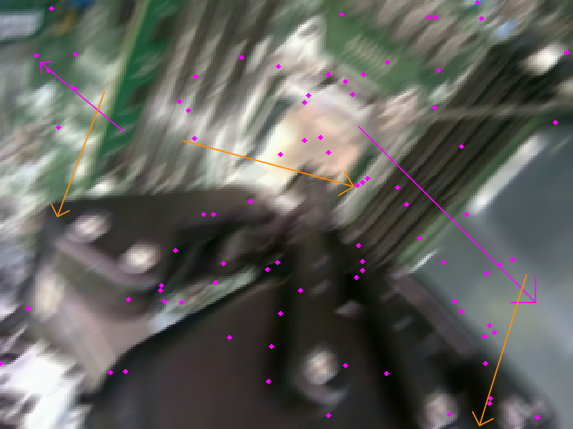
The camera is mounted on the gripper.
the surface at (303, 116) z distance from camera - 16.3 centimeters
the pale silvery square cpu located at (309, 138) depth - 16.8 centimeters
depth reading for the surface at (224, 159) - 17.8 centimeters
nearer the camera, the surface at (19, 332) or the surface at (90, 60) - the surface at (90, 60)
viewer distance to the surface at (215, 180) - 18.6 centimeters
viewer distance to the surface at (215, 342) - 6.4 centimeters
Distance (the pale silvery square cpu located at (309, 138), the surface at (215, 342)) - 12.1 centimeters
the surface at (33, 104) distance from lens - 16.6 centimeters
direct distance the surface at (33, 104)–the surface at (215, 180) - 9.2 centimeters
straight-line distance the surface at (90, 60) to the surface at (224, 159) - 7.3 centimeters
